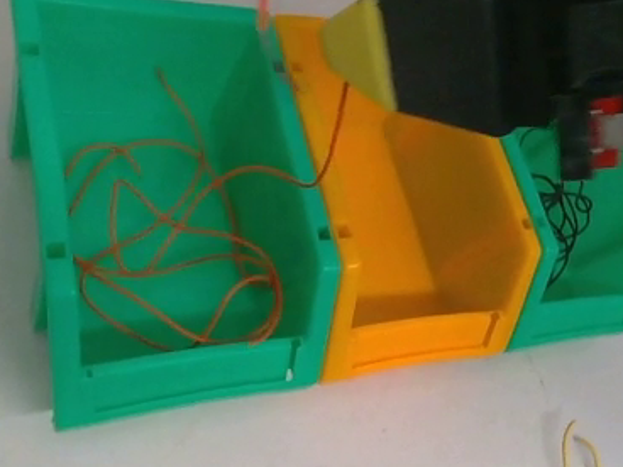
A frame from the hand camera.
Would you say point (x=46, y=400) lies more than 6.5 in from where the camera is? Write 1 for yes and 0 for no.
1
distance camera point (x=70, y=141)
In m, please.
approx. 0.34 m
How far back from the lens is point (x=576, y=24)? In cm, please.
approx. 16 cm
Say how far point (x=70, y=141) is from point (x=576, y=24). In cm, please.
approx. 26 cm
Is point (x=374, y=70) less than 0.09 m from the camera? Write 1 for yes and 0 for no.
0
